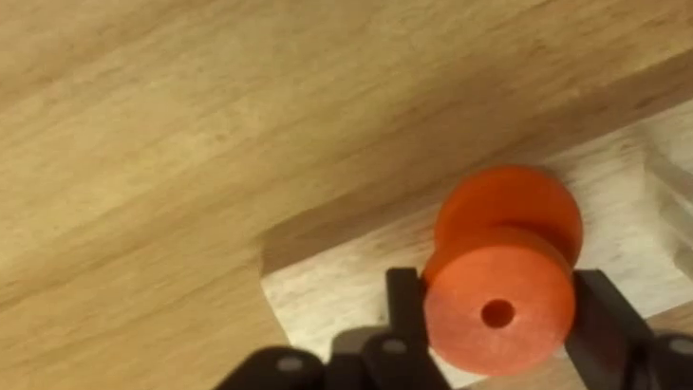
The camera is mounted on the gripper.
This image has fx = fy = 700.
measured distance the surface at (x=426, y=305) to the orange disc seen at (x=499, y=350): 2.0 cm
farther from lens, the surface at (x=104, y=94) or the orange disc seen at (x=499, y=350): The surface at (x=104, y=94)
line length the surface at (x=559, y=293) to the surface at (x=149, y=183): 11.1 cm
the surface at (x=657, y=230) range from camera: 18.0 cm
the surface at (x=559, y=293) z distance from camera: 15.3 cm
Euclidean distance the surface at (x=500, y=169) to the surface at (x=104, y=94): 10.4 cm
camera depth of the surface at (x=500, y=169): 17.1 cm
